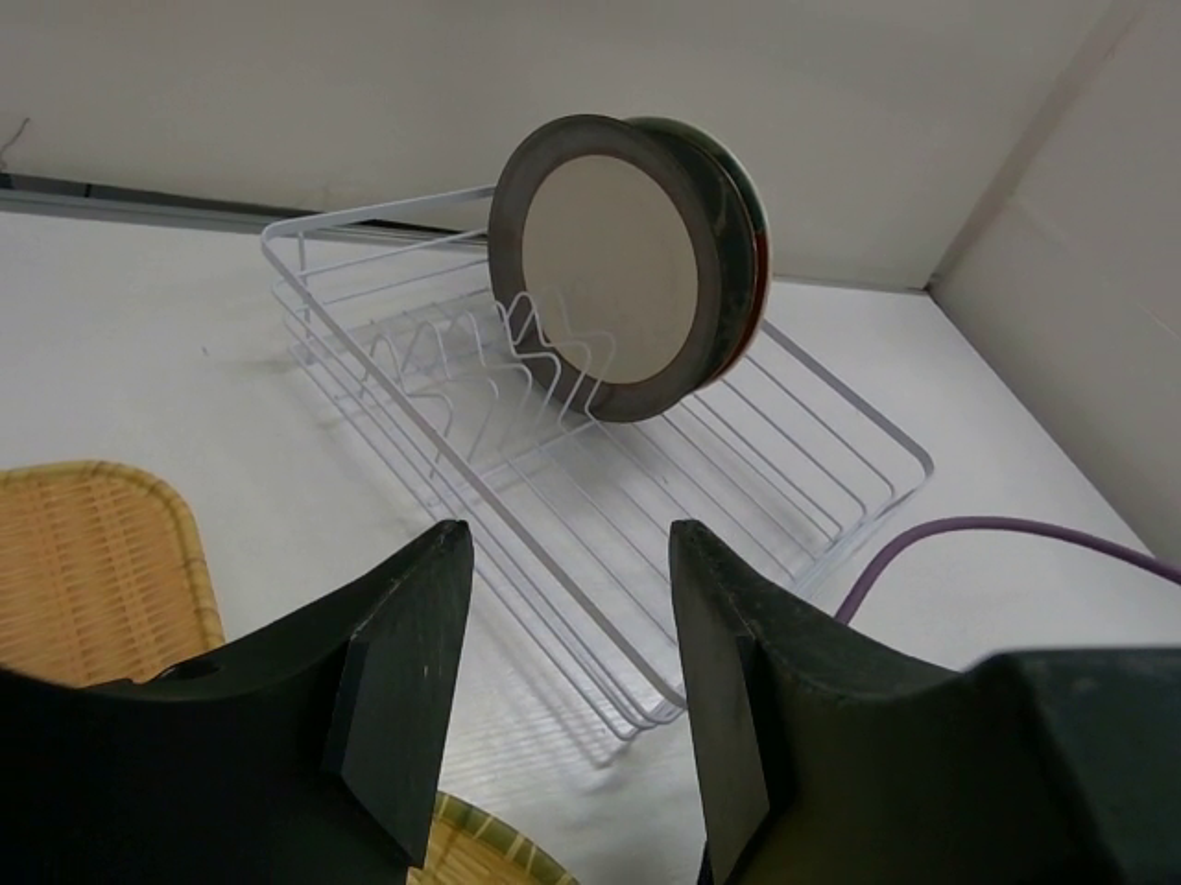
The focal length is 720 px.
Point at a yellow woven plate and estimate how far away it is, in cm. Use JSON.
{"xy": [104, 579], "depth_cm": 38.7}
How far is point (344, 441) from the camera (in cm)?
51.5
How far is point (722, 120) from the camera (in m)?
0.733
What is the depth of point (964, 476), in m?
0.724
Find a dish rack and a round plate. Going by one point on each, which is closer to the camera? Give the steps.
Dish rack: pixel (772, 456), depth ≈ 65.4 cm
Round plate: pixel (600, 225), depth ≈ 51.0 cm
Depths: 51.0 < 65.4
Answer: round plate
